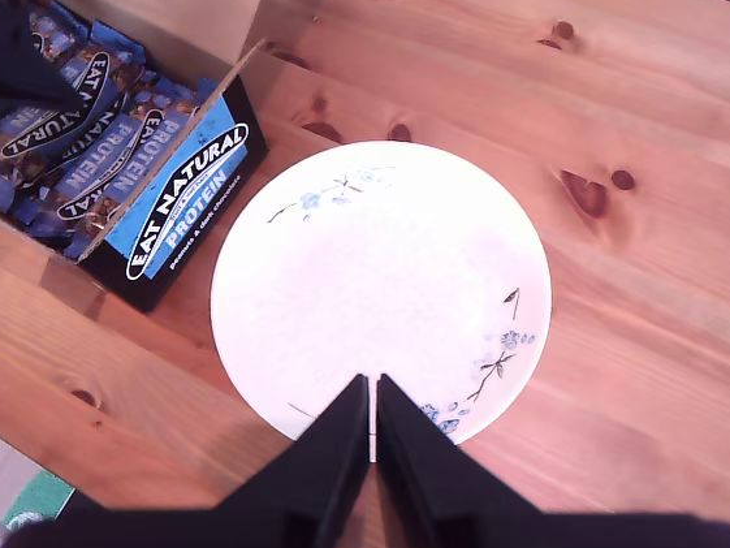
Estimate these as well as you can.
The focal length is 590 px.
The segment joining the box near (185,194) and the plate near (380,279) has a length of 12.8 cm.
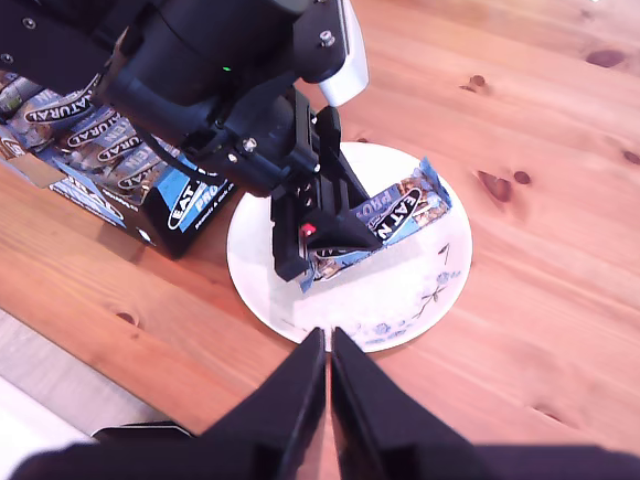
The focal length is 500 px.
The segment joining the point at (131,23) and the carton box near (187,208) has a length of 19.8 cm.
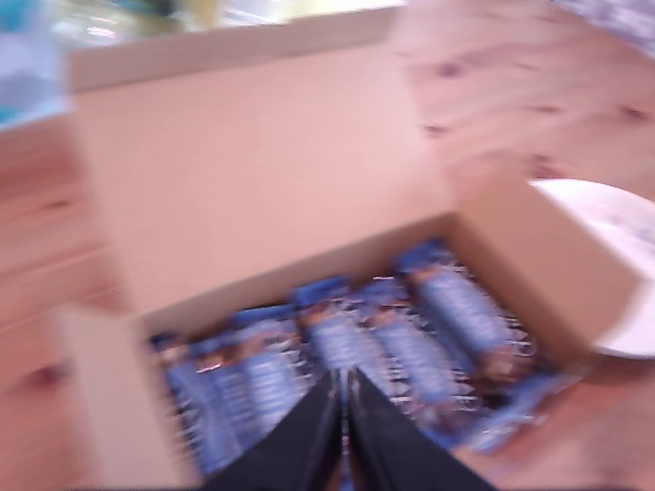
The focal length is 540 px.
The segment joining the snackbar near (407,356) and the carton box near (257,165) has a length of 14.8 cm.
